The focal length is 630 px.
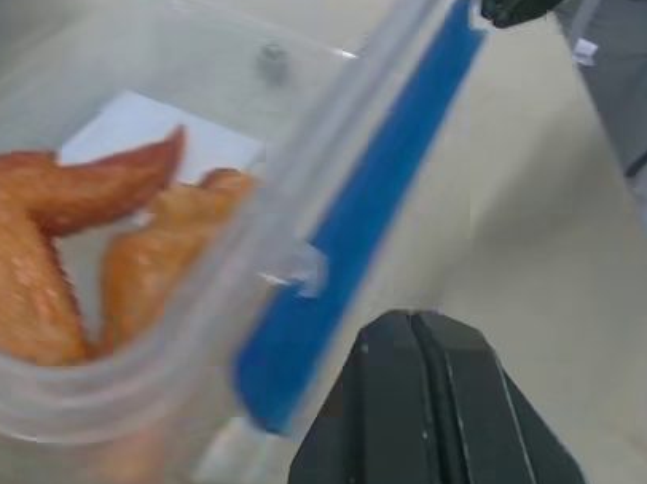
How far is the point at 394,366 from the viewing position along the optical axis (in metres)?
0.073

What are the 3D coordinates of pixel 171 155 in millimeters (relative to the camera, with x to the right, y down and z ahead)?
(-48, -27, 205)

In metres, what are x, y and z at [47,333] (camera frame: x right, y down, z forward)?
(-0.063, 0.021, 0.146)

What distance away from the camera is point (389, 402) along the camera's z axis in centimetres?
6.7

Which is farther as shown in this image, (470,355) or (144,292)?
(144,292)

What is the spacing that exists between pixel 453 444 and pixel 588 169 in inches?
9.34

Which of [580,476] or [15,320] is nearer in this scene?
[580,476]

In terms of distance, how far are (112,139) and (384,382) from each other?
180 millimetres

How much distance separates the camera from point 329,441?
66mm

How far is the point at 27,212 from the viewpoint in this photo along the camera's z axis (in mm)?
172

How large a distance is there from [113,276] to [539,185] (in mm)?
176

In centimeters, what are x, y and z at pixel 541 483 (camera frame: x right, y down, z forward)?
(2.1, 2.4, 5.9)

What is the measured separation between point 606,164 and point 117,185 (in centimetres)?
20.4

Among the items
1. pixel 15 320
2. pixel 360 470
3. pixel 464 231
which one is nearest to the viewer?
pixel 360 470

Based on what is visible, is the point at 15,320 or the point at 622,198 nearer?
the point at 15,320

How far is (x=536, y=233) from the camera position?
0.787 ft

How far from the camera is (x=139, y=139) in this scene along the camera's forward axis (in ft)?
0.742

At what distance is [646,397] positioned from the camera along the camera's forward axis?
0.647 feet

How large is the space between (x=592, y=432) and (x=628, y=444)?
0.040 ft

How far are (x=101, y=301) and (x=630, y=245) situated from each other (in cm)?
19.5

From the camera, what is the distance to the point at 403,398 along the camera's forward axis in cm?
6.7

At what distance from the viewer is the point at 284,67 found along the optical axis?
0.268m

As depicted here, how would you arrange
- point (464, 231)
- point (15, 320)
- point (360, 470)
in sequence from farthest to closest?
point (464, 231) > point (15, 320) > point (360, 470)
